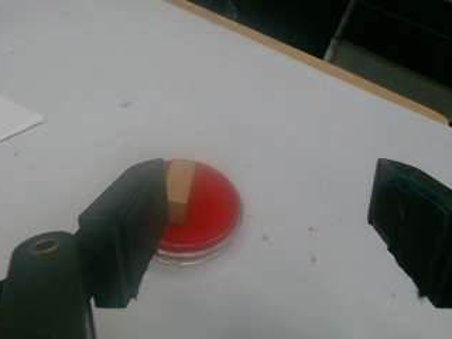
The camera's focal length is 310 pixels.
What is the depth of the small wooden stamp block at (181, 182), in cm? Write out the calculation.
Real size ≈ 3.9 cm
Endpoints: (181, 160), (181, 223)
Apparent size = 223 − 160 = 63 px
Depth = focal length × real size ÷ apparent size = 310 × 3.9 ÷ 63 = 19.2 cm
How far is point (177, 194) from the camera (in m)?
0.174
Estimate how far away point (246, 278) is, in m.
0.189
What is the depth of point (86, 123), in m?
0.254
